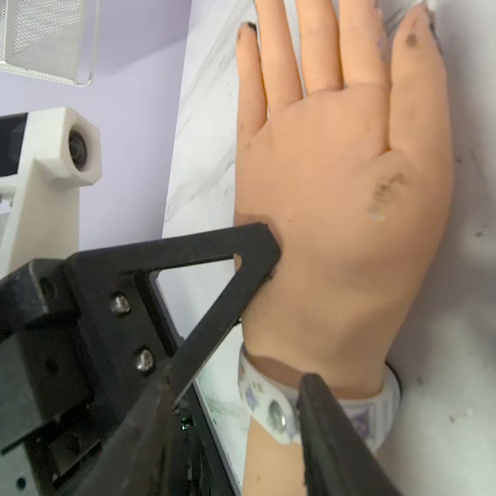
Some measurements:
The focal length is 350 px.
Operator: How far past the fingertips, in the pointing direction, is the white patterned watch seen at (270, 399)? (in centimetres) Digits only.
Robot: 1.5
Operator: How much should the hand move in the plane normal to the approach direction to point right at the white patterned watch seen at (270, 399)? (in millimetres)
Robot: right: 12 and down: 23
